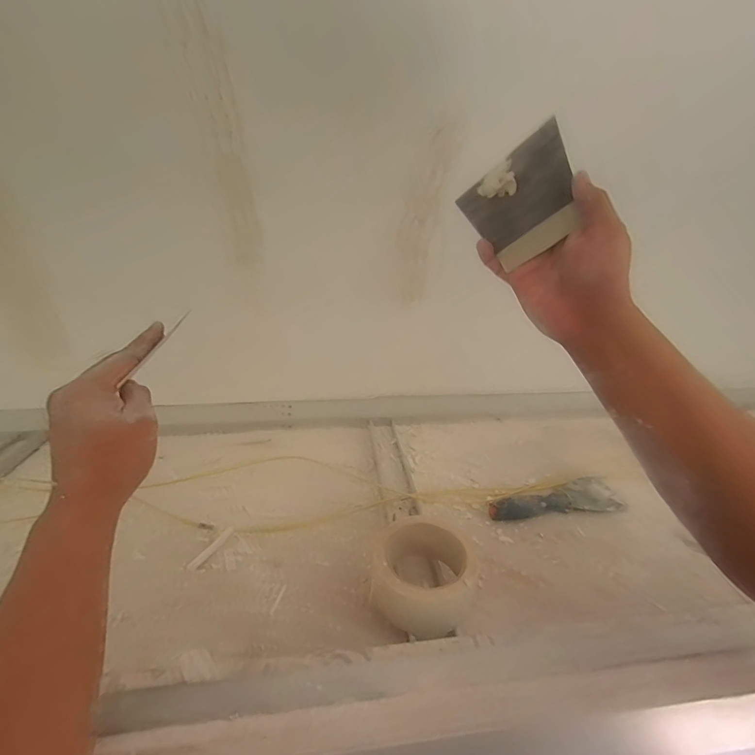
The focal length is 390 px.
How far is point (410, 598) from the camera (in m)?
0.371
